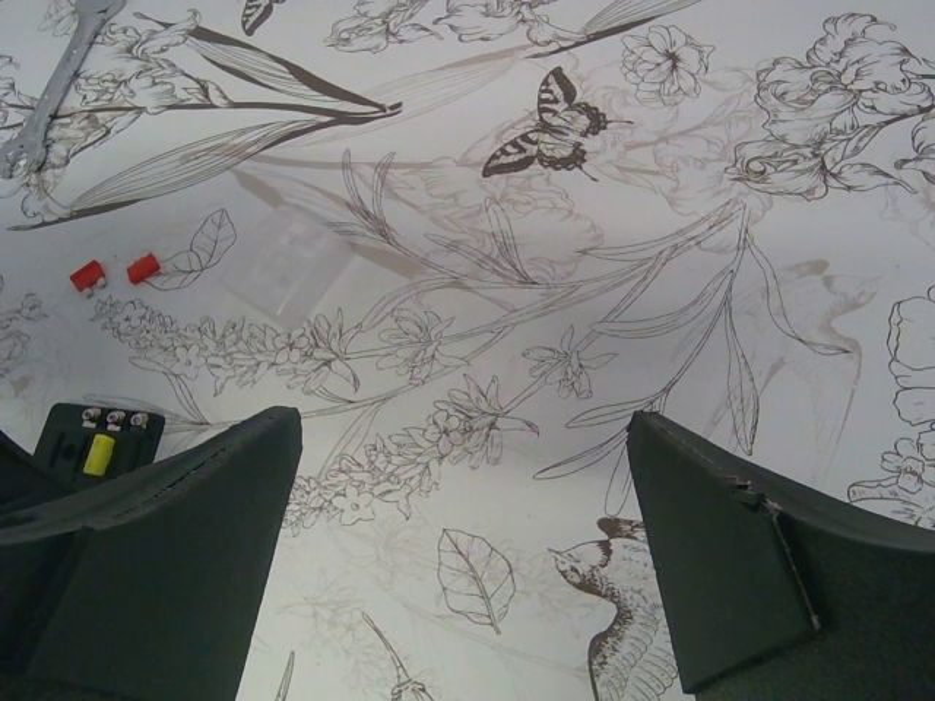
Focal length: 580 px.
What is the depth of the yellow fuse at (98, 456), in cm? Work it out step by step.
Real size ~ 2.0 cm
Edge pixels: (92, 475), (107, 435)
Apparent size = sqrt((107 - 92)**2 + (475 - 435)**2) = 43 px
Depth = focal length * real size / apparent size = 580 * 2.0 / 43 = 27.0 cm
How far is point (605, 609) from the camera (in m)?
0.249
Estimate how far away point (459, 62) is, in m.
0.374
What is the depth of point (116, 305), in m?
0.345
